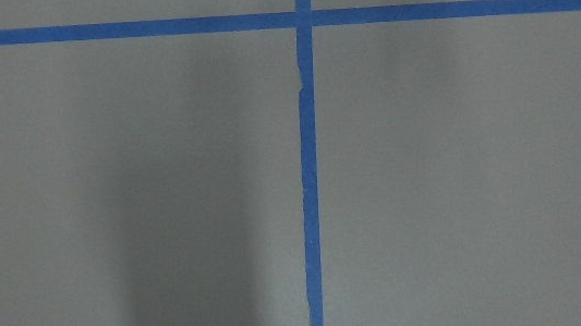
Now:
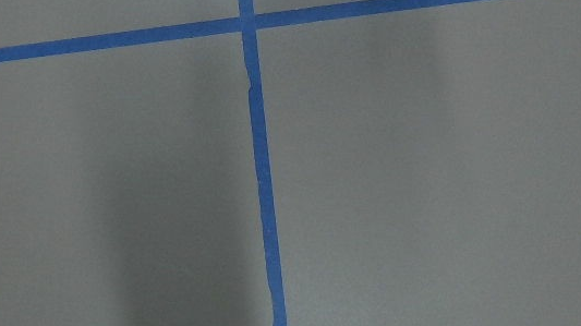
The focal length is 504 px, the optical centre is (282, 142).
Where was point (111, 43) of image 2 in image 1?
[155, 30]
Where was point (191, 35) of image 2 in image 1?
[241, 28]
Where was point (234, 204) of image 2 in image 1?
[277, 210]
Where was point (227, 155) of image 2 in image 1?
[272, 158]
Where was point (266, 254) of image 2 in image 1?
[307, 265]
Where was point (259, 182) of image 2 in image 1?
[305, 189]
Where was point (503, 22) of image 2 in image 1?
[577, 36]
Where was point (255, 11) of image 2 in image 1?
[312, 6]
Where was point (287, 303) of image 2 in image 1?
[325, 317]
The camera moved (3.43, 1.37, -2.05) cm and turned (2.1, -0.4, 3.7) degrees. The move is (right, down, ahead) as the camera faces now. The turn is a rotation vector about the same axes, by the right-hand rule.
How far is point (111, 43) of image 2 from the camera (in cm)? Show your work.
Match in image 1: (155, 30)
Lens distortion: small
With the camera's turn undone = (155, 30) rotated by (-2.1, 0.4, -3.7) degrees = (153, 58)
Disparity in x = 153 − 111 = 42 px
Pixels from centre = 153 − 282 = -129 px
Depth = (focal length × move right − pixels from centre × move ahead) / disparity = (504 × 3.43 − (-129) × (-2.05)) / 42 = (1728.72 − 264.45) / 42 = 1464.27 / 42 = 34.9 cm
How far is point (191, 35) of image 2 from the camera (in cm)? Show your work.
Match in image 1: (241, 28)
Lens distortion: small
With the camera's turn undone = (241, 28) rotated by (-2.1, 0.4, -3.7) degrees = (238, 50)
Disparity in x = 238 − 191 = 47 px
Pixels from centre = 238 − 282 = -44 px
Depth = (focal length × move right − pixels from centre × move ahead) / disparity = (504 × 3.43 − (-44) × (-2.05)) / 47 = (1728.72 − 90.2) / 47 = 1638.52 / 47 = 34.9 cm
